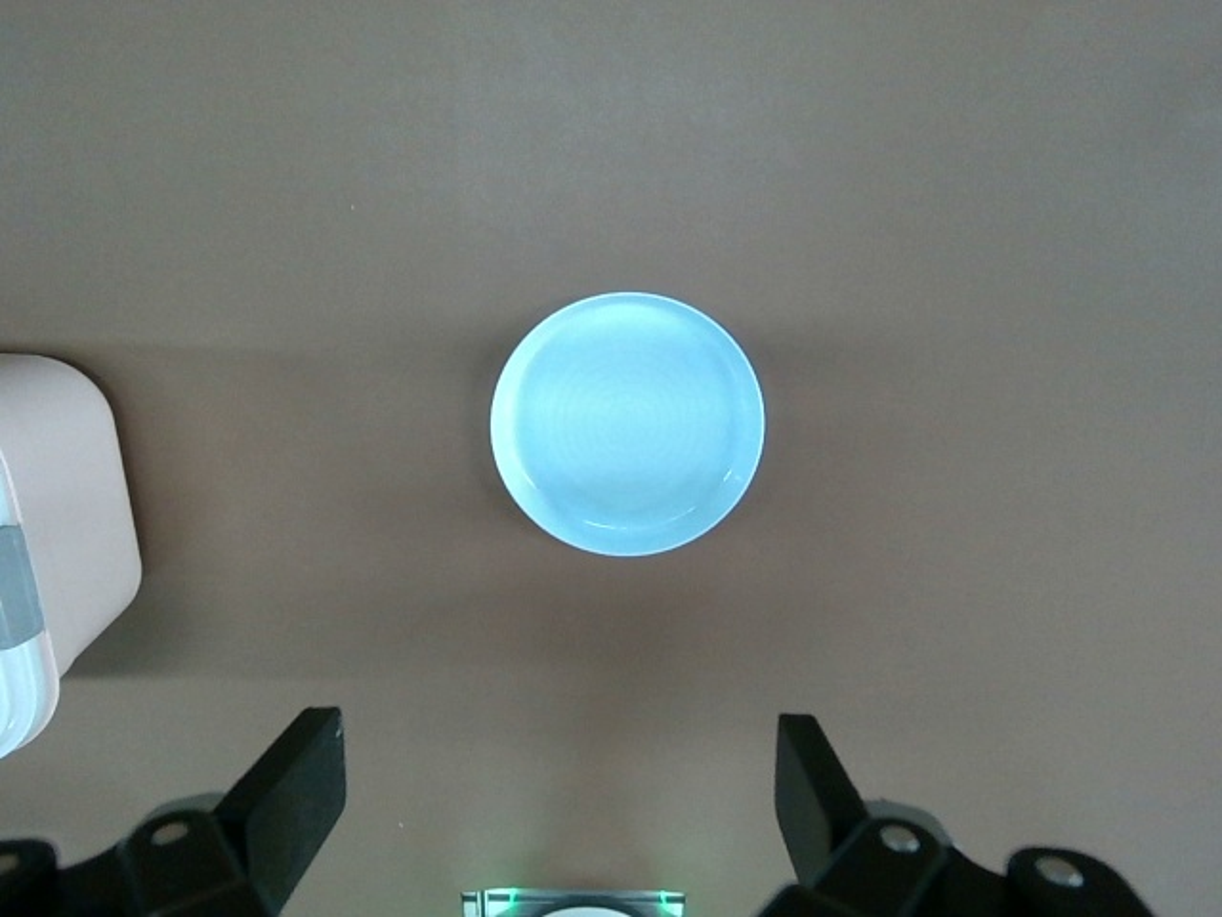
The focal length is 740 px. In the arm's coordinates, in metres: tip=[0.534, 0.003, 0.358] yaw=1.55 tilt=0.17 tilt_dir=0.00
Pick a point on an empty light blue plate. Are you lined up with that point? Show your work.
Empty light blue plate: at (627, 423)
Spot straight below the gripper: (592, 400)
Offset right in the image ≈ 0.023 m
Offset up in the image ≈ -0.017 m
Image right, in the arm's axes = (cos(yaw), sin(yaw)) = (cos(1.55), sin(1.55)) = (0.021, 1.000)
Image up, in the arm's axes = (-sin(yaw), cos(yaw)) = (-1.000, 0.021)
Move = offset right * image right + offset up * image up = 0.023 * (0.021, 1.000) + (-0.017) * (-1.000, 0.021) = (0.017, 0.023) m
Goal = tip + move = (0.534, 0.003) + (0.017, 0.023) = (0.551, 0.026) m
Length of the move = sqrt(0.017^2 + 0.023^2) = 0.029 m
Lined up (within 0.02 m)? 0.029 >= 0.02, so no
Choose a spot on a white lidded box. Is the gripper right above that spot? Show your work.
White lidded box: at (46, 533)
Spot straight below the gripper: (592, 400)
Offset right in the image ≈ -0.305 m
Offset up in the image ≈ -0.047 m
Image right, in the arm's axes = (cos(yaw), sin(yaw)) = (cos(1.55), sin(1.55)) = (0.021, 1.000)
Image up, in the arm's axes = (-sin(yaw), cos(yaw)) = (-1.000, 0.021)
Move = offset right * image right + offset up * image up = -0.305 * (0.021, 1.000) + (-0.047) * (-1.000, 0.021) = (0.041, -0.306) m
Goal = tip + move = (0.534, 0.003) + (0.041, -0.306) = (0.575, -0.303) m
Length of the move = sqrt(0.041^2 + (-0.306)^2) = 0.309 m
Lined up (within 0.02 m)? 0.309 >= 0.02, so no
